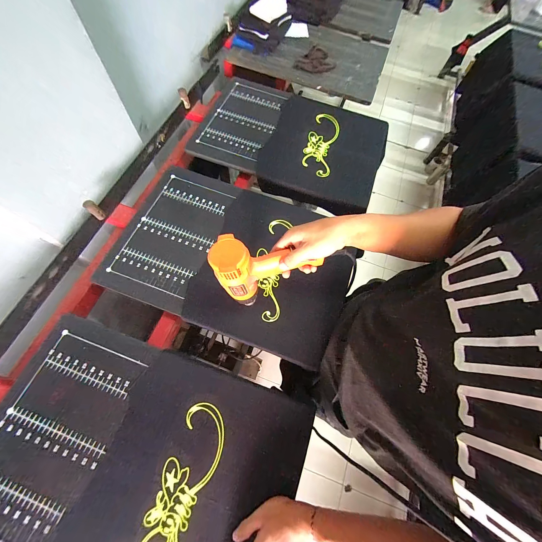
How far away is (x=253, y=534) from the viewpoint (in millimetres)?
387

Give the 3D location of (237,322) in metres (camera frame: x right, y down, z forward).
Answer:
(-0.079, 0.121, 0.546)

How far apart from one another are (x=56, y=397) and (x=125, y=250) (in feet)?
1.11

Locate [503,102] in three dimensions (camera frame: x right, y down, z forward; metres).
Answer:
(1.229, -0.894, 1.227)

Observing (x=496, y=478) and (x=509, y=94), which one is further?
(x=509, y=94)

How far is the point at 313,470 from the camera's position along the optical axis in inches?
46.71

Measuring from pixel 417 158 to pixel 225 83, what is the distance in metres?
2.00

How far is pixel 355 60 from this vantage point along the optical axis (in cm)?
100.0

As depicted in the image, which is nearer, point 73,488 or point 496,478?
point 496,478

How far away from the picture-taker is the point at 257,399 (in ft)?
1.65

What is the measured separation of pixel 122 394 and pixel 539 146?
5.837 feet

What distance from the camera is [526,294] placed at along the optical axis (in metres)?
0.19

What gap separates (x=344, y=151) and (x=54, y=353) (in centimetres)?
96.6

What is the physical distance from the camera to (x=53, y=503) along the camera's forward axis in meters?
0.41

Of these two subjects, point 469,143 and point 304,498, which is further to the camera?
point 469,143

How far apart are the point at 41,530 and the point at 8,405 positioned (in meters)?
0.23

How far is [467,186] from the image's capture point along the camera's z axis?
1.32 metres

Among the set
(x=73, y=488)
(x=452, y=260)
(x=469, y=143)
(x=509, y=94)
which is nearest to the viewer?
(x=452, y=260)

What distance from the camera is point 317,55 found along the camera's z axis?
92.1 cm

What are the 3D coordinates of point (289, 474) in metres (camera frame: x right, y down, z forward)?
(0.034, 0.381, 0.433)

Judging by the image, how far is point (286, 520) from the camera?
0.38m

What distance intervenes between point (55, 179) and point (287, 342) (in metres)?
0.68

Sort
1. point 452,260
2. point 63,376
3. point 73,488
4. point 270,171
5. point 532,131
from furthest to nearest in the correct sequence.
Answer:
point 532,131 → point 270,171 → point 63,376 → point 73,488 → point 452,260
